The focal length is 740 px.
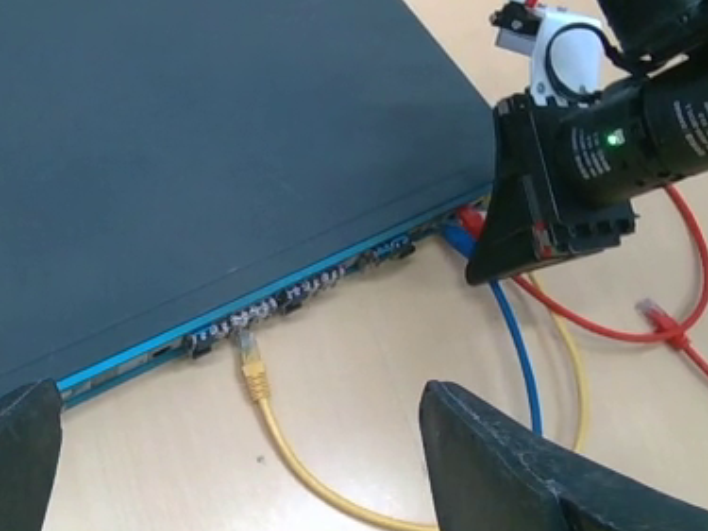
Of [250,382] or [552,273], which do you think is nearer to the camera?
[250,382]

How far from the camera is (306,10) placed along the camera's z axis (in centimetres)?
55.1

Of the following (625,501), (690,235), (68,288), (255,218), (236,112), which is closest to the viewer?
(625,501)

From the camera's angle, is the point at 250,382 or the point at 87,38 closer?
the point at 250,382

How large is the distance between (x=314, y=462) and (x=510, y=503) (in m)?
0.349

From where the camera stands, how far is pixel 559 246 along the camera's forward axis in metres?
0.429

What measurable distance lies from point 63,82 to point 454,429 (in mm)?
406

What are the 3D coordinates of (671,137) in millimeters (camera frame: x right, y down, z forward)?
(151, -61, 378)

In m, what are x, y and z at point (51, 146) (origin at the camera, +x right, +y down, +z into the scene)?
(-0.179, -0.071, 0.426)

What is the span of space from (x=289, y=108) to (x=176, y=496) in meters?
0.261

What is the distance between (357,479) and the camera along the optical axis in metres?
0.436

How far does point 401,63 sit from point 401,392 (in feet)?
0.794

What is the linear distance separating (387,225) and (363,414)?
0.121m

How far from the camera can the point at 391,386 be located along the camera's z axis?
47.5 cm

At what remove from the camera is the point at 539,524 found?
8.8 cm

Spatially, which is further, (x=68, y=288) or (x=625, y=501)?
(x=68, y=288)

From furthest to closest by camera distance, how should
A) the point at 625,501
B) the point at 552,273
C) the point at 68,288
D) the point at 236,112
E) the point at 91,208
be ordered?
the point at 552,273 → the point at 236,112 → the point at 91,208 → the point at 68,288 → the point at 625,501

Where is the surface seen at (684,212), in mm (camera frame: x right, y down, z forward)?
(269, -42, 642)

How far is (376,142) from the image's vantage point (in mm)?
512

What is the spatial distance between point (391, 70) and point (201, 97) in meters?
0.147

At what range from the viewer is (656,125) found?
0.382 m

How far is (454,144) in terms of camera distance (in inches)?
21.08

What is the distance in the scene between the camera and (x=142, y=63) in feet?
1.569
